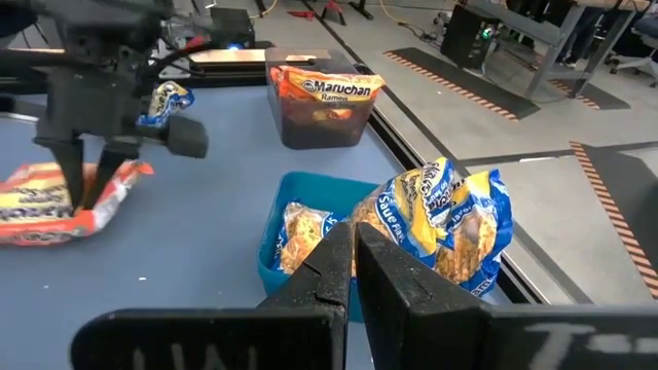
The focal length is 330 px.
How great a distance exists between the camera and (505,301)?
33.8 centimetres

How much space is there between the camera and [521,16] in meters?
2.824

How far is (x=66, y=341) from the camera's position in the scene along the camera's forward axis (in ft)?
0.851

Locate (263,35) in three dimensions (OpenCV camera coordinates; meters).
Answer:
(-0.595, -1.387, 3.144)

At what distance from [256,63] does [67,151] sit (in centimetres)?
44.5

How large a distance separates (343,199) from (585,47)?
11.202 ft

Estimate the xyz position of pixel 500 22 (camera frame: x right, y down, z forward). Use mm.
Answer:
(1543, -1444, 2988)

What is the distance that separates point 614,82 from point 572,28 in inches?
54.81

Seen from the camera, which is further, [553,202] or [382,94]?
[382,94]

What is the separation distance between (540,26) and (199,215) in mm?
3204

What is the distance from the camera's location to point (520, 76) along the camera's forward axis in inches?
120.58

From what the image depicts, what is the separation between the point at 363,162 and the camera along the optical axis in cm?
48.4

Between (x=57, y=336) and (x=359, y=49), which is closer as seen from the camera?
(x=57, y=336)

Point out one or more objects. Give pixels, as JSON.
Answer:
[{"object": "blue bin", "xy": [309, 236]}]

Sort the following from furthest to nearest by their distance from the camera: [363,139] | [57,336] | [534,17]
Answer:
[534,17] → [363,139] → [57,336]

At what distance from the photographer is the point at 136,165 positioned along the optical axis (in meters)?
0.354

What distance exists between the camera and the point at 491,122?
93.98 inches

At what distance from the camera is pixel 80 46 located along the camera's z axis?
25.5 centimetres
